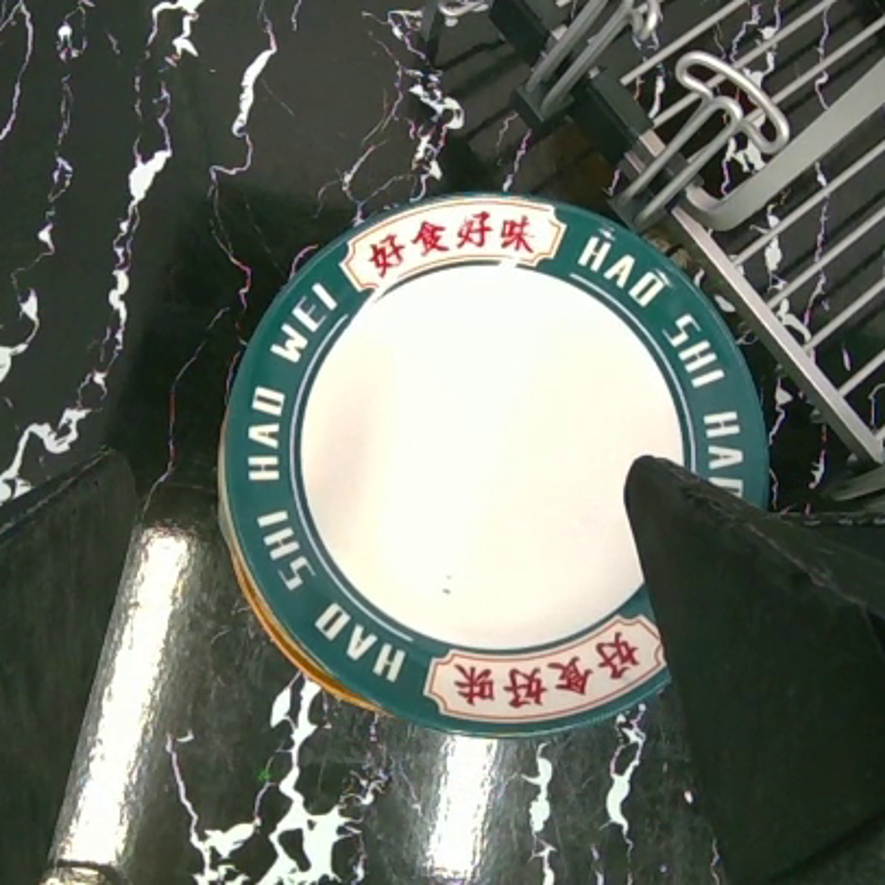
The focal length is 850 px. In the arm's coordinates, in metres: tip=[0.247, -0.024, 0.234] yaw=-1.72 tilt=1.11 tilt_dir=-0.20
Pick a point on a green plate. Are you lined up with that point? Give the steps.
Green plate: pixel (454, 384)
Spot straight below the gripper: (347, 531)
Offset right in the image ≈ 0.041 m
Offset up in the image ≈ 0.057 m
Image right, in the arm's axes = (cos(yaw), sin(yaw)) = (cos(-1.72), sin(-1.72)) = (-0.149, -0.989)
Image up, in the arm's axes = (-sin(yaw), cos(yaw)) = (0.989, -0.149)
Move = offset right × image right + offset up × image up = 0.041 × (-0.149, -0.989) + 0.057 × (0.989, -0.149) = (0.050, -0.049) m
Goal = tip + move = (0.247, -0.024) + (0.050, -0.049) = (0.297, -0.073) m
Length of the move = √(0.050² + (-0.049)²) = 0.070 m
Lined up (within 0.02 m)? 0.070 ≥ 0.02, so no
